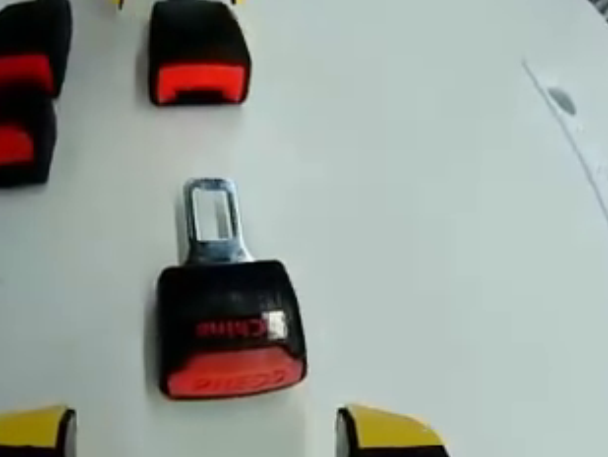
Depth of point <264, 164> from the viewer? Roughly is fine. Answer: 20 cm
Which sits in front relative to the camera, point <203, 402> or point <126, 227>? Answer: Point <203, 402>
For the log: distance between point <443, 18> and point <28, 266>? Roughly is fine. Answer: 39 cm
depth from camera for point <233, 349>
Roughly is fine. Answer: 13 cm
